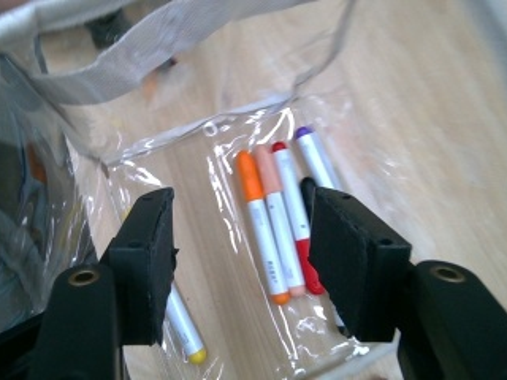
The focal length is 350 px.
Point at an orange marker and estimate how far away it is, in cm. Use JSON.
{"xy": [247, 171], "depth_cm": 30.2}
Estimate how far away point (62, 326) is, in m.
0.06
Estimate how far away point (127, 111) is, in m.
0.33
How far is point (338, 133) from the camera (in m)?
0.33
